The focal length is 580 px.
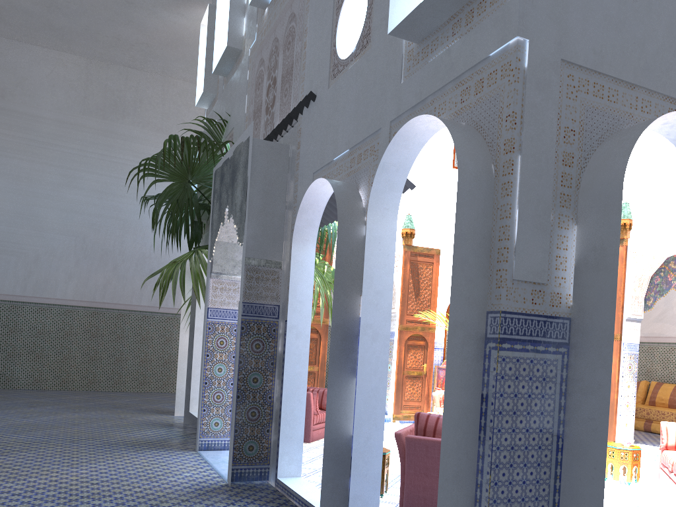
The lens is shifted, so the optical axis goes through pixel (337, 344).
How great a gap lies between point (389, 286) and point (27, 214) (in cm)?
809

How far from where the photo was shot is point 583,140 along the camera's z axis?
6.57 feet

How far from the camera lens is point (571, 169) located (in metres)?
1.98

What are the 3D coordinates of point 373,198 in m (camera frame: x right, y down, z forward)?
(0.15, -0.62, 2.46)

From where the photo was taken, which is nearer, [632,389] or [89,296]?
[632,389]

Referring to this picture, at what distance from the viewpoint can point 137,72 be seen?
931 centimetres

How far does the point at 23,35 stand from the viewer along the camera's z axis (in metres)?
8.42

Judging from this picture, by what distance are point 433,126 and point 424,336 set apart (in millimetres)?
6136

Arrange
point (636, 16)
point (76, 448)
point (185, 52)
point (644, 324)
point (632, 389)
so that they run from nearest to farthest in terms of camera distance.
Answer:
point (636, 16) → point (76, 448) → point (632, 389) → point (185, 52) → point (644, 324)

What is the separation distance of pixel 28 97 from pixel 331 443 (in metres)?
8.61

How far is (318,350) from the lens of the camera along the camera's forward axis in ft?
25.1

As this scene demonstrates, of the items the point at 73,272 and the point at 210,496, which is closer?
the point at 210,496

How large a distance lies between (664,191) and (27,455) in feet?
22.4

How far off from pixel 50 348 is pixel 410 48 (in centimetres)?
807

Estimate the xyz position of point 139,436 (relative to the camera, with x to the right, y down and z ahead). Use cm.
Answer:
(-186, 85, 541)

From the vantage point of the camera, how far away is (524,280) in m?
1.90

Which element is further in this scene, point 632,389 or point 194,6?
point 194,6

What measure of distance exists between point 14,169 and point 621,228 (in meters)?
8.47

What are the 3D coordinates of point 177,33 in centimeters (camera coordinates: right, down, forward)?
(-225, -436, 812)

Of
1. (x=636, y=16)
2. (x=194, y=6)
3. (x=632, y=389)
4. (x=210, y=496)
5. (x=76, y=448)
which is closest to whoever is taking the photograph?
(x=636, y=16)

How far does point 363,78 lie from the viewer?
2.92m

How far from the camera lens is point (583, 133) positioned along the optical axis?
6.56ft

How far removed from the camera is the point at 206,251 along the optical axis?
5.66 m
